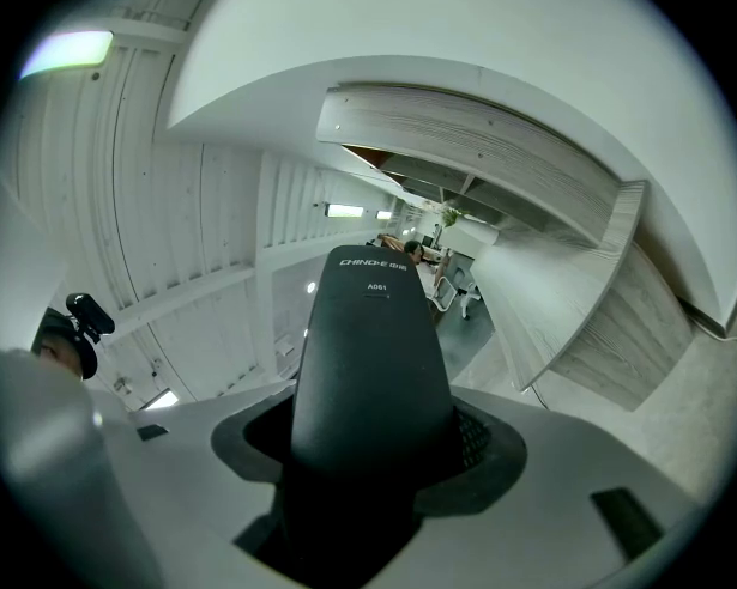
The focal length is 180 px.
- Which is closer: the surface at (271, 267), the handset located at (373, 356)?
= handset located at (373, 356)
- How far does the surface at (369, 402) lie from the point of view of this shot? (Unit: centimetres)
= 6.8
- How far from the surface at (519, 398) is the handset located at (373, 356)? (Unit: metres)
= 1.483
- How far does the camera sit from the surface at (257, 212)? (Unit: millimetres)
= 1526
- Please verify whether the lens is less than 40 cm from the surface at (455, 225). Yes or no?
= No.
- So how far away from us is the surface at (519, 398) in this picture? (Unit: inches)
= 36.0
